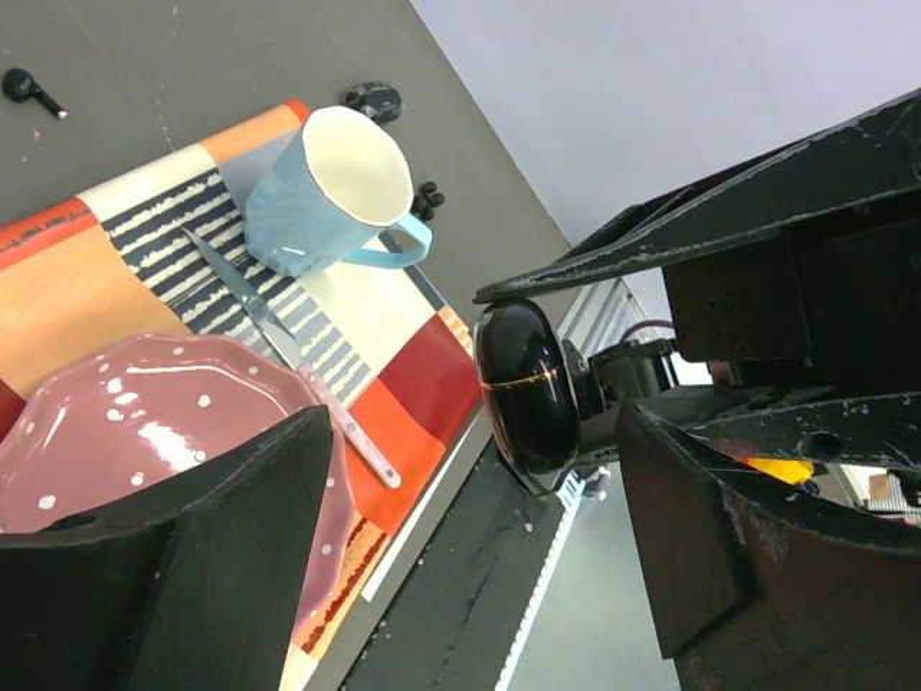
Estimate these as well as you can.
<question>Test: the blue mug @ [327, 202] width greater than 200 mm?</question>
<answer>No.</answer>
